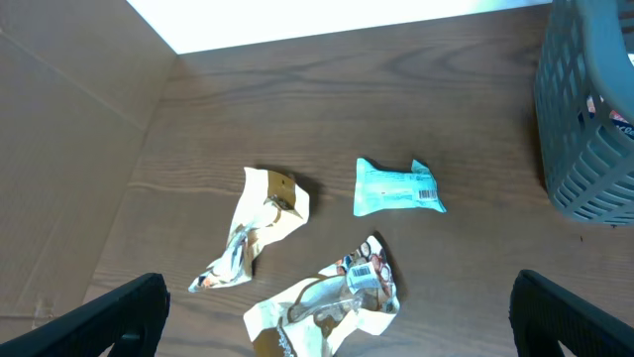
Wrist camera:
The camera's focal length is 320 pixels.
Input: Is the wrapper near (271, 209) on the left or right of the gripper as seen in the photo?
Output: left
Input: Is the teal packet beyond where the jaws end up after a 70 centimetres advance along their pointing direction?
Output: No.
Input: Gripper needs to go left or right to reach the teal packet?
Output: right
Input: Do I correct left or right to get aligned with the barcode near (428, 193)?
Output: right
Input: how far do I still have to push forward to be even with the barcode near (428, 193)
(Unit: cm) Digits only.
Output: 30.5
